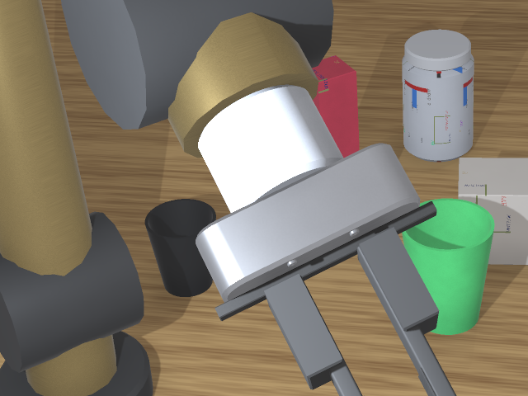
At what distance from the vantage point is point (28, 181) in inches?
43.35

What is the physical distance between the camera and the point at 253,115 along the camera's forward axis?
2.304ft

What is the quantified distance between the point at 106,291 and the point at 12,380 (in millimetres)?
143

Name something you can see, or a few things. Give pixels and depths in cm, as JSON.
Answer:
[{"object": "jar", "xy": [438, 95], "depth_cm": 148.5}]

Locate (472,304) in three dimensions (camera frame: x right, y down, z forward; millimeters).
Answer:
(187, 96, 1278)

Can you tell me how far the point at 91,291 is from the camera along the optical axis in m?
1.147

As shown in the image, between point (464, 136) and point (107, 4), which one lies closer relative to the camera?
point (107, 4)

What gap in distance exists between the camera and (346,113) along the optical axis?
134.6 centimetres

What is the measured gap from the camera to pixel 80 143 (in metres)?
1.625

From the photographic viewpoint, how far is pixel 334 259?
0.705 m

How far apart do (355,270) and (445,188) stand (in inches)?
6.65

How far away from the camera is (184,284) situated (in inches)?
53.41

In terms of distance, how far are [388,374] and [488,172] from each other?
0.237 m

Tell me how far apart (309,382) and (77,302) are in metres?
0.486

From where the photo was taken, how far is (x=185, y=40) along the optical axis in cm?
70.4

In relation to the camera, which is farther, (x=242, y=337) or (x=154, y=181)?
(x=154, y=181)

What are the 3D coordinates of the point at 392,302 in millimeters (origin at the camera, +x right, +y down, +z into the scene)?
(62, 50, 683)

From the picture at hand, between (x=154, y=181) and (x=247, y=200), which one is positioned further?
(x=154, y=181)
